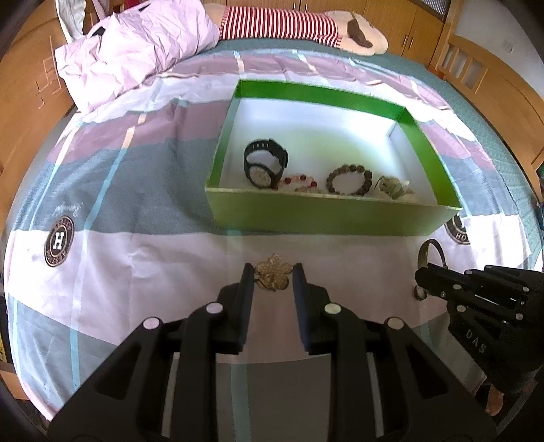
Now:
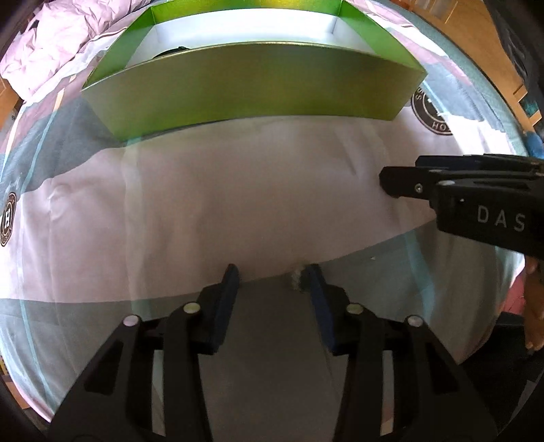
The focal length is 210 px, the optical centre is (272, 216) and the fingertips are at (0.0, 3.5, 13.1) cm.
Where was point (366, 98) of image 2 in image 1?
[413, 227]
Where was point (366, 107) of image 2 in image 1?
[410, 230]
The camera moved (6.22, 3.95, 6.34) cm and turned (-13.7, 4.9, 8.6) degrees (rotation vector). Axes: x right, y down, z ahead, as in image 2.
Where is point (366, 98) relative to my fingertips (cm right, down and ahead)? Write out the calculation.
Same point in image 1: (413, 227)
Lens distortion: too large to triangulate
Depth by eye ~ 14.4 cm
Right of the camera ~ 8.0 cm
Down from the camera ~ -10.1 cm
Offset = (right, down, depth) - fingertips = (8.0, -10.1, 14.4) - (0.0, 3.5, 13.1) = (8.0, -13.6, 1.3) cm
Would closing now pinch that exact spot? no
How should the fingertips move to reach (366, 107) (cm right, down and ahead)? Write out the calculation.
Same point in image 1: (410, 230)
Lens distortion: too large to triangulate
Depth by eye ~ 15.6 cm
Right of the camera ~ 8.5 cm
Down from the camera ~ -9.8 cm
Offset = (right, down, depth) - fingertips = (8.5, -9.8, 15.6) - (0.0, 3.5, 13.1) = (8.5, -13.3, 2.5) cm
Would closing now pinch that exact spot? no
